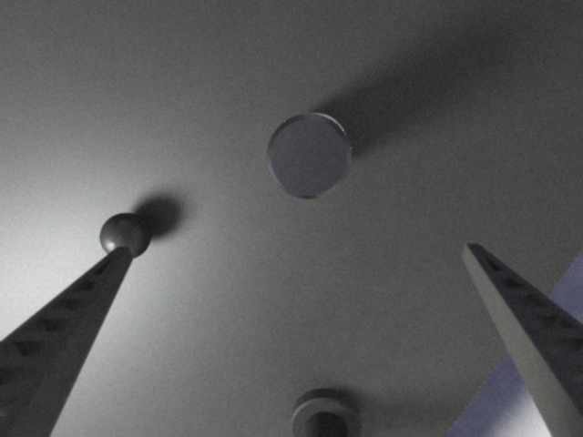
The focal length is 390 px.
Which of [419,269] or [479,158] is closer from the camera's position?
[479,158]

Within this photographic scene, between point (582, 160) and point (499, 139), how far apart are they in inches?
3.33

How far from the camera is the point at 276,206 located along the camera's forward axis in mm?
435

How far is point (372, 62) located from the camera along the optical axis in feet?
1.267

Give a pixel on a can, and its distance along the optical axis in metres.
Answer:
(309, 156), 0.296 metres

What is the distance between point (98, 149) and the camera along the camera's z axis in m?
0.440

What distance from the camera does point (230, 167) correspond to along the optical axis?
1.408 ft

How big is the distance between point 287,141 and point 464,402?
0.400m

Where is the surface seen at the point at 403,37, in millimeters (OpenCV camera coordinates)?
(109, -176, 377)

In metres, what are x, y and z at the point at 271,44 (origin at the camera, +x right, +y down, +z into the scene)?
(-0.021, -0.176, 0.391)

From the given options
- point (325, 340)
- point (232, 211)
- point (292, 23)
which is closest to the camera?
point (292, 23)

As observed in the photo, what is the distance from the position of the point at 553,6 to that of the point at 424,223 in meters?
0.232

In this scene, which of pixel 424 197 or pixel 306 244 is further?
pixel 306 244

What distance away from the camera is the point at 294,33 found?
0.387 metres

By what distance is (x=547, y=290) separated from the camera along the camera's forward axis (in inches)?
16.86

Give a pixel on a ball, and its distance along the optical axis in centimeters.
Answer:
[126, 233], 41.1 centimeters

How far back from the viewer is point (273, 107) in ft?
1.337

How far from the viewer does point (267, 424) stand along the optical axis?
51.6cm

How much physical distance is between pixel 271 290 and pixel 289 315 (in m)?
0.038
